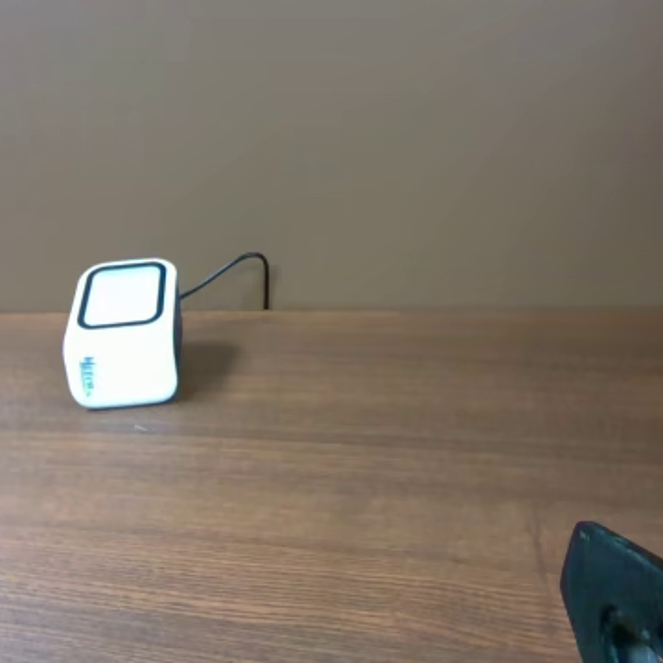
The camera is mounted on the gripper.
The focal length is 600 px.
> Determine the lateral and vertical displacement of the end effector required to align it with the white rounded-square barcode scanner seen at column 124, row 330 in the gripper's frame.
125 mm left / 130 mm down
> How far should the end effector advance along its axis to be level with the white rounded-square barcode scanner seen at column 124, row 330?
about 367 mm
